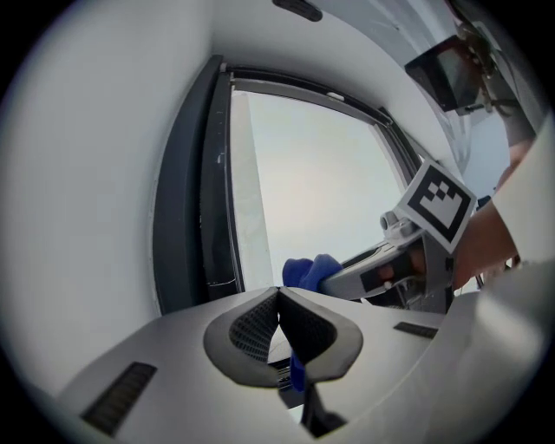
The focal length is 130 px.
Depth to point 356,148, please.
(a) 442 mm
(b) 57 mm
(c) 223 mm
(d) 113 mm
a
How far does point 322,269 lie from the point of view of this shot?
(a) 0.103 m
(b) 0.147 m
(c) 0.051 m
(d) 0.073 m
b
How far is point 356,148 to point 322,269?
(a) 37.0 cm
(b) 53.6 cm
b
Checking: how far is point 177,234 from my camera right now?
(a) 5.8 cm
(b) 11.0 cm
b
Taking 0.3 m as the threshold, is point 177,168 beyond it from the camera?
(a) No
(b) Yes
a
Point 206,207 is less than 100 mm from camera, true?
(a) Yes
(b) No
b
